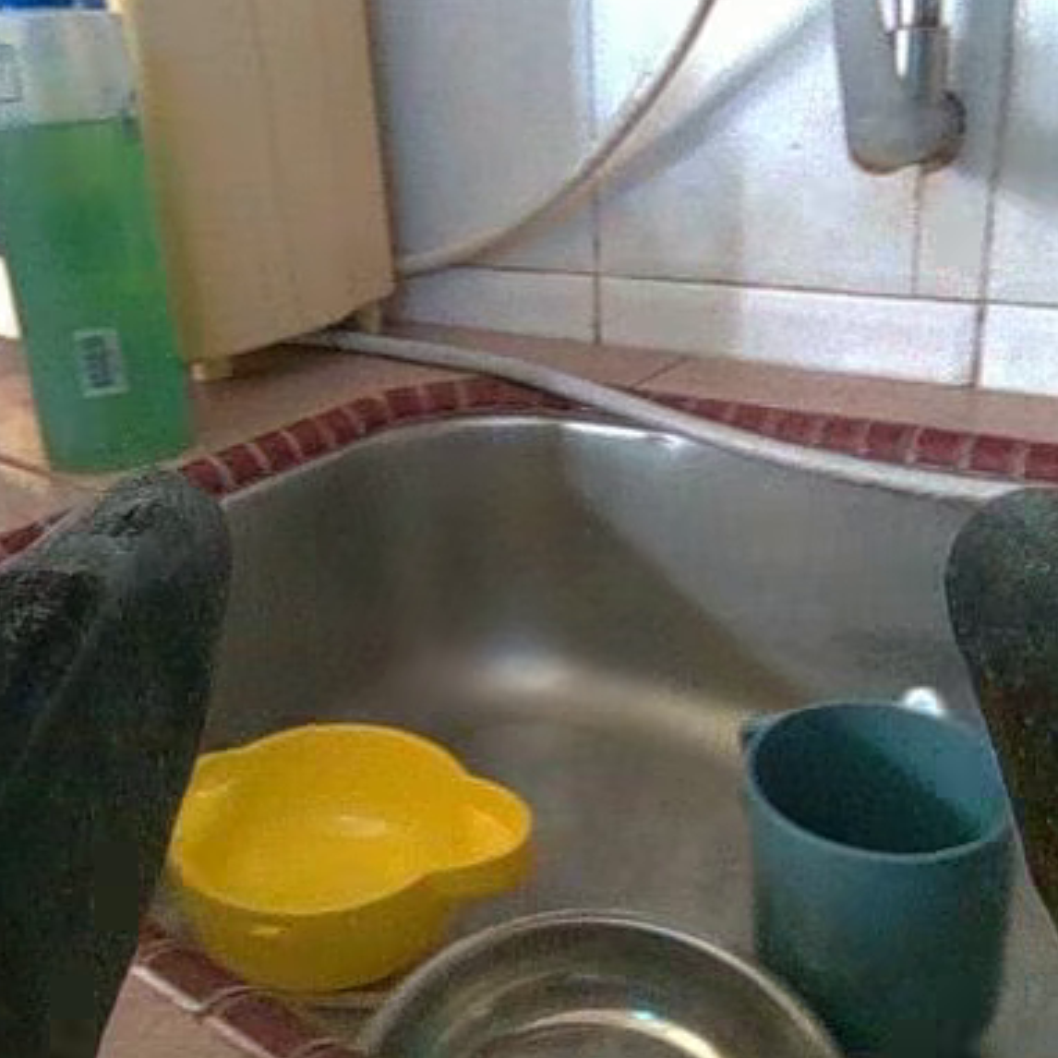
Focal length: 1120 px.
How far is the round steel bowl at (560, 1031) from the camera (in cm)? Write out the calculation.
Real size ≈ 13.6 cm
Opposite edges: (364, 1031), (823, 1031)
Apparent size = 823 − 364 = 459 px
Distance from the camera = focal length × real size ÷ apparent size = 1120 × 13.6 ÷ 459 = 33.2 cm
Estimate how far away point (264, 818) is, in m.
0.409
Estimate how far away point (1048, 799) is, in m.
0.086
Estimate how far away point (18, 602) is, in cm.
7.2
